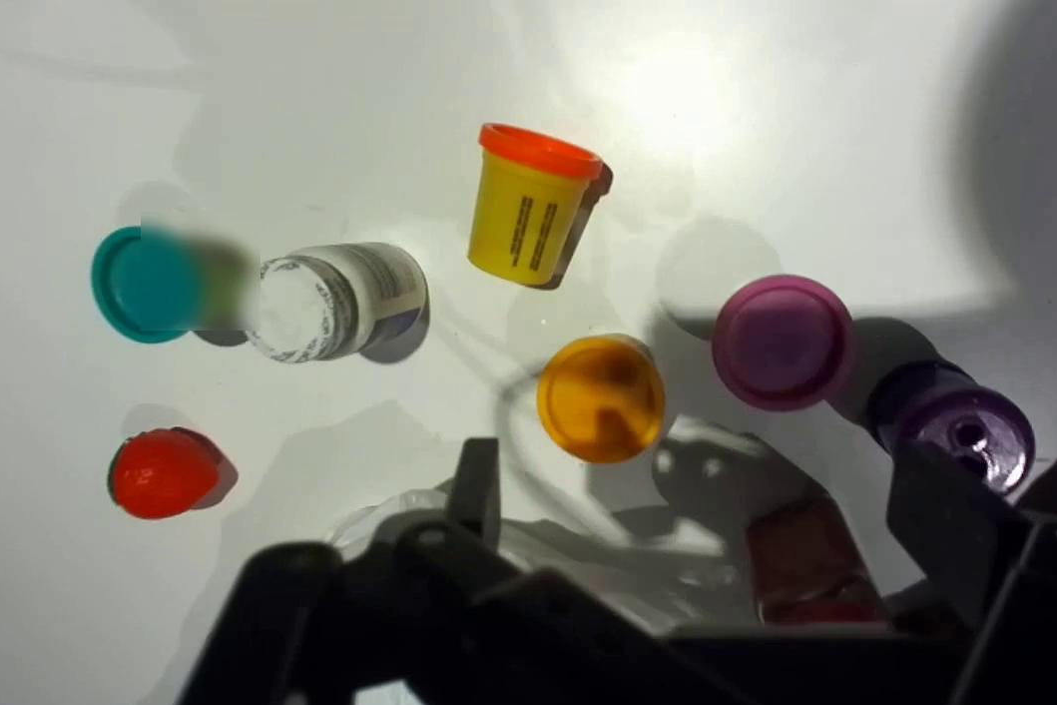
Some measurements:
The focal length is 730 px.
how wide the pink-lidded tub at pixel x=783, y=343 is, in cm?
roughly 5.2 cm
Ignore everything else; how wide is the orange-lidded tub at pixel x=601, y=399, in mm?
roughly 51 mm
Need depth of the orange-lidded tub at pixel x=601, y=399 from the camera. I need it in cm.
roughly 28.9 cm
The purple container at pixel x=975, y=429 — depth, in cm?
roughly 25.2 cm
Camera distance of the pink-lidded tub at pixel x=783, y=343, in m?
roughly 0.280 m
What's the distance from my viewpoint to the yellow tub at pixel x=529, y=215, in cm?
roughly 29.2 cm
